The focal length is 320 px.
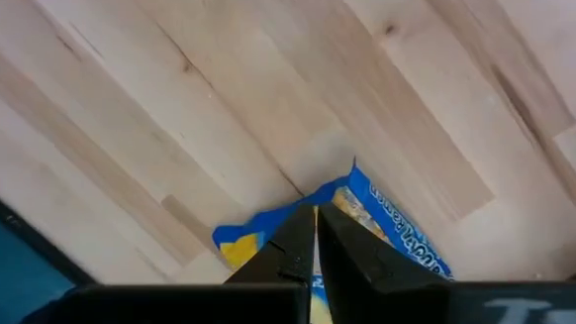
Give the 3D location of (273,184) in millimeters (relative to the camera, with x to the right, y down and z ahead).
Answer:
(-10, 16, 223)

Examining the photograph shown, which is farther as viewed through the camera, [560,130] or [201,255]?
[201,255]

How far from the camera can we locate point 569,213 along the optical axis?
0.649 ft

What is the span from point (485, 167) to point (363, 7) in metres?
0.121

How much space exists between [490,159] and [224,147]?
16.8 centimetres

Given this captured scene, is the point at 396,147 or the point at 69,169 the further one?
the point at 69,169

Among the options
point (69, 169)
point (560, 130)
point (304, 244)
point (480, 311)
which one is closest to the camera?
point (480, 311)

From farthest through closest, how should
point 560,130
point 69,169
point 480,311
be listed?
point 69,169 → point 560,130 → point 480,311

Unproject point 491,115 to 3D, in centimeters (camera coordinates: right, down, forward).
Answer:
(11.8, -2.7, 18.6)

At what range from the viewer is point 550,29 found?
16.7 cm

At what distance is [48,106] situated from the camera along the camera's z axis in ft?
0.748

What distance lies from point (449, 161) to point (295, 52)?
115 mm

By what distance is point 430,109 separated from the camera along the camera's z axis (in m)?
0.190

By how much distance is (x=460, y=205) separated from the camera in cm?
20.7

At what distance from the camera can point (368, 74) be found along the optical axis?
7.43 inches

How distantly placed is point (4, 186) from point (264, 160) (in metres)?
0.218

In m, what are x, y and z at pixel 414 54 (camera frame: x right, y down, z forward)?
(0.071, -0.061, 0.181)

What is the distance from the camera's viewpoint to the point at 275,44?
19.1 cm

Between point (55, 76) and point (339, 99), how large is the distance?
19.2 cm

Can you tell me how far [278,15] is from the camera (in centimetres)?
18.5

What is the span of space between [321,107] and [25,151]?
0.741 ft

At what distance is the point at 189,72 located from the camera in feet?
0.671
